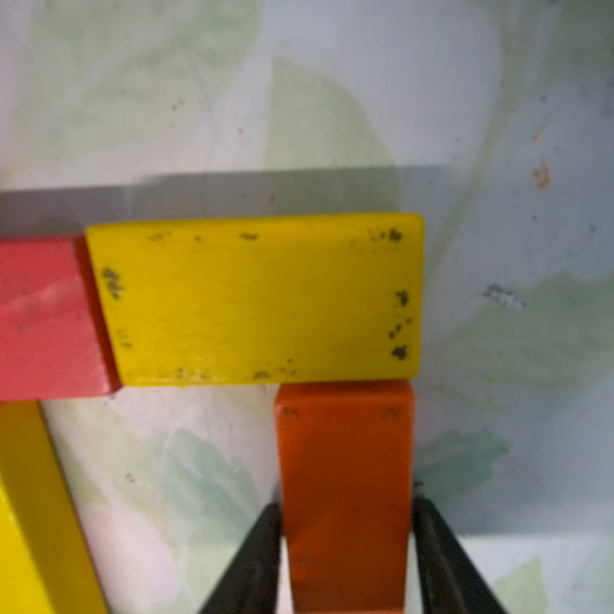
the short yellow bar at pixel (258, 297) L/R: left
